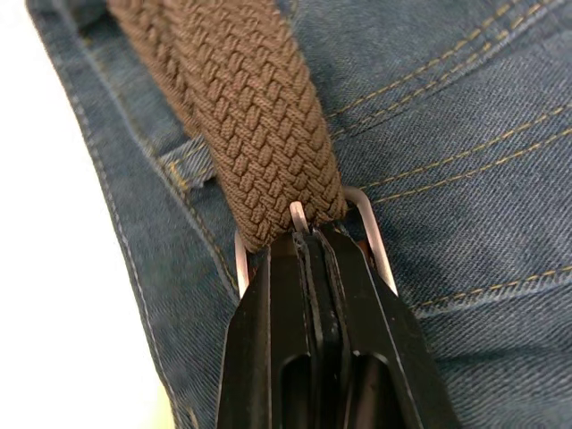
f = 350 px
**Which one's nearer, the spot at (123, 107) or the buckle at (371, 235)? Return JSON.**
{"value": "buckle at (371, 235)"}

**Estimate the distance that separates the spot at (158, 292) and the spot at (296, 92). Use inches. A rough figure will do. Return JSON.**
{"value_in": 3}

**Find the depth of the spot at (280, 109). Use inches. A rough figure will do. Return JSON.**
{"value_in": 3}

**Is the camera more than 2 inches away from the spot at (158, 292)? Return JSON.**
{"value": true}

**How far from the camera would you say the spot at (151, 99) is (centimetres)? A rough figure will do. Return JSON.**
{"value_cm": 12}

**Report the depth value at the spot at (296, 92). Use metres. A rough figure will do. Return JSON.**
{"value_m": 0.09}

